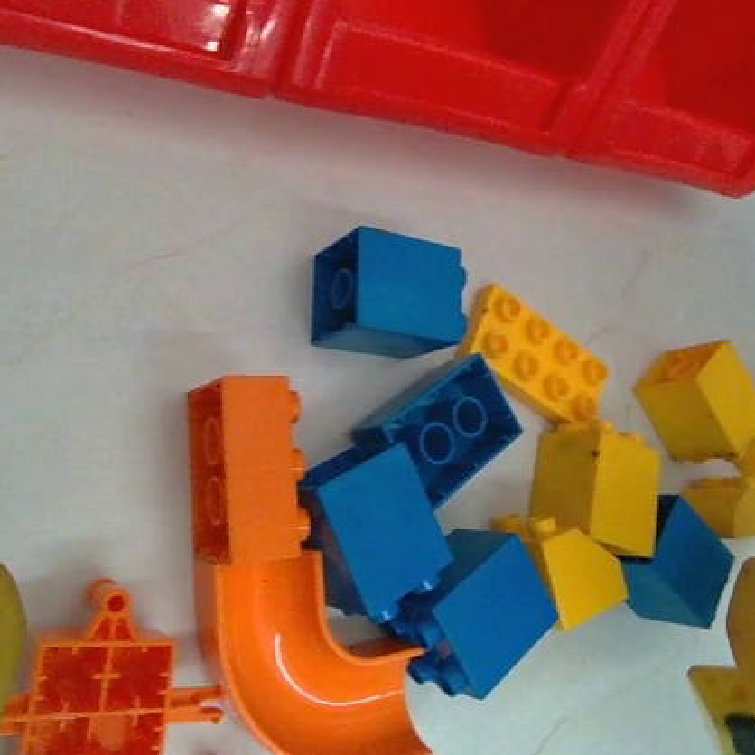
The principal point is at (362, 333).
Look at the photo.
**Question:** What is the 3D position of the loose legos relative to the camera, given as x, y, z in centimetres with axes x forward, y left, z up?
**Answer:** (22.8, -3.0, -2.9)

